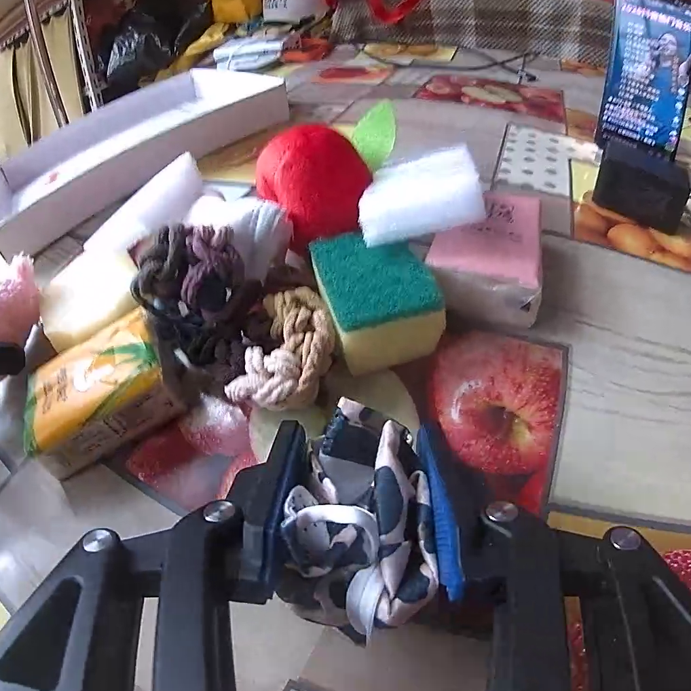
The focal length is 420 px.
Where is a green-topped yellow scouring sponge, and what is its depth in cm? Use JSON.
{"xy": [385, 303], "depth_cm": 15.1}
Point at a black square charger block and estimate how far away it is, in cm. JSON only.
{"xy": [638, 184], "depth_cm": 21.2}
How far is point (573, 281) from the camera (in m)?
0.193
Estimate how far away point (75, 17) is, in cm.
71.9
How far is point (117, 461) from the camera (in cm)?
14.6
